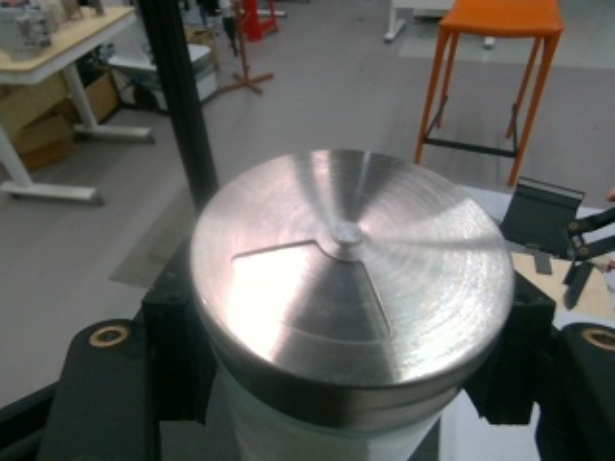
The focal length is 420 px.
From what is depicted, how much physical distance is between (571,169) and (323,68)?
1662 mm

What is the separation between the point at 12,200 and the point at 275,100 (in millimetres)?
1516

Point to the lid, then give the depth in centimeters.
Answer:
(348,275), 7.0 centimeters

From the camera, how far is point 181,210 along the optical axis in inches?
72.23

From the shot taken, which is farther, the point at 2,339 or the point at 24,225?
the point at 24,225

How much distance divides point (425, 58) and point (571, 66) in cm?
86.8

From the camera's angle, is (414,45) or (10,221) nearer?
(10,221)

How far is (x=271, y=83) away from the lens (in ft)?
8.920

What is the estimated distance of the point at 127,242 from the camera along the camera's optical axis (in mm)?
1689

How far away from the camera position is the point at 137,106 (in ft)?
8.580

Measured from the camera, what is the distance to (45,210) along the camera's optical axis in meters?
1.890

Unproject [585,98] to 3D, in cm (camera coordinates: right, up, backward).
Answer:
(149.9, 71.3, -232.8)

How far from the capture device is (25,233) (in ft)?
5.818

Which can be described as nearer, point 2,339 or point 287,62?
point 2,339

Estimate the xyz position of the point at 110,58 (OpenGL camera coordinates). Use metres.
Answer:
(-1.196, 1.044, -2.456)

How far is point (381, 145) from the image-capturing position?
6.804 feet

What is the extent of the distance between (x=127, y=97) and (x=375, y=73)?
5.231ft

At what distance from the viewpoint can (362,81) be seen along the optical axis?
265.1cm
